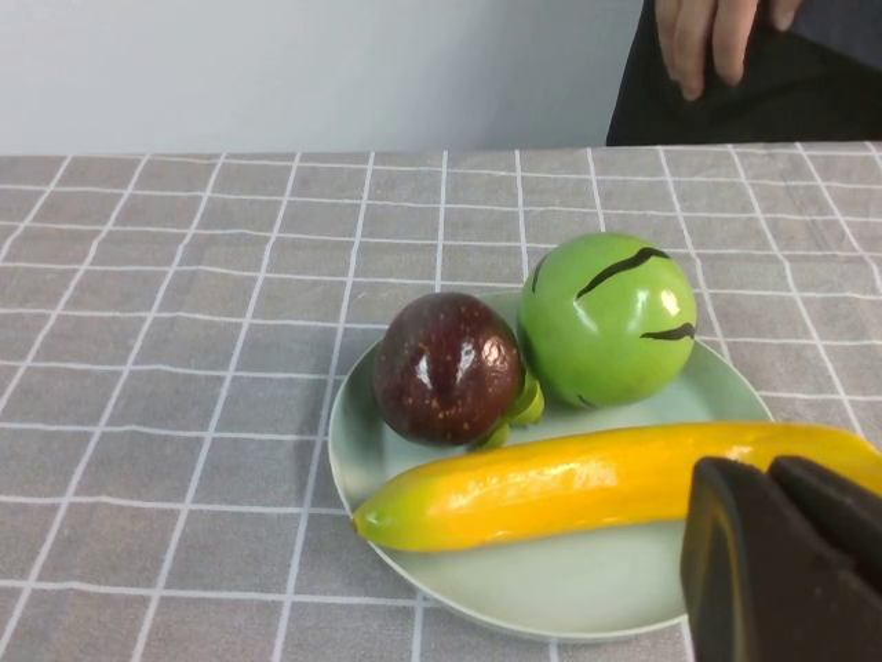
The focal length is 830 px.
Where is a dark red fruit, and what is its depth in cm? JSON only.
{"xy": [448, 371], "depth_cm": 33.8}
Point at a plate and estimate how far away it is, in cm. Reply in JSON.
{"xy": [604, 585], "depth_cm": 32.4}
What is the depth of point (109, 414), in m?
0.389
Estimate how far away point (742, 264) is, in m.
0.487
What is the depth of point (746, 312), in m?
0.454
